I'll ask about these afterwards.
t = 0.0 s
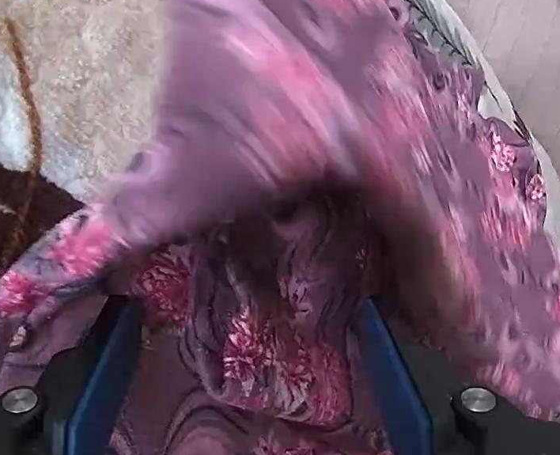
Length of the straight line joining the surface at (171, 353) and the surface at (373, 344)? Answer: ~0.05 metres
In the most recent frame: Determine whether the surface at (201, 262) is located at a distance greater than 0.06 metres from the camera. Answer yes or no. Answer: Yes
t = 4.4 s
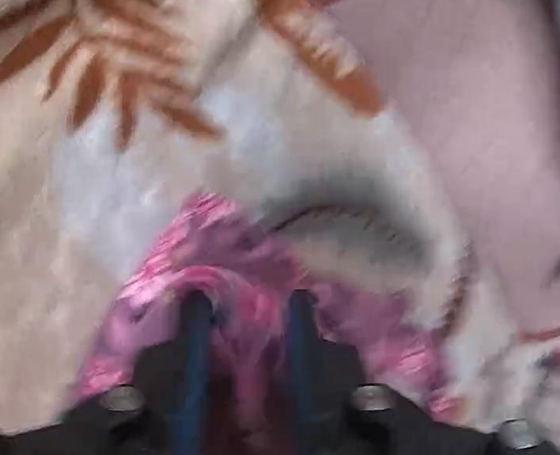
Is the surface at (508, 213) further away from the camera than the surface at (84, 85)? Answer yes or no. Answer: Yes
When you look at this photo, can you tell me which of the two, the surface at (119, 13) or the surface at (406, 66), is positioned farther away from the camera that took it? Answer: The surface at (406, 66)
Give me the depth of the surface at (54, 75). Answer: ~0.13 metres
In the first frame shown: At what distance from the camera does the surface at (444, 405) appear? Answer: ~0.08 metres
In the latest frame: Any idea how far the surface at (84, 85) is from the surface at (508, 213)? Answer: ~0.41 metres
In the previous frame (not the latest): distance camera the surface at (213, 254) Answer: ~0.13 metres
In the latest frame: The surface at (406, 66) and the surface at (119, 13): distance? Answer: ~0.22 metres
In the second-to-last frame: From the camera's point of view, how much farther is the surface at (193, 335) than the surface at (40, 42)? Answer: ~0.03 metres
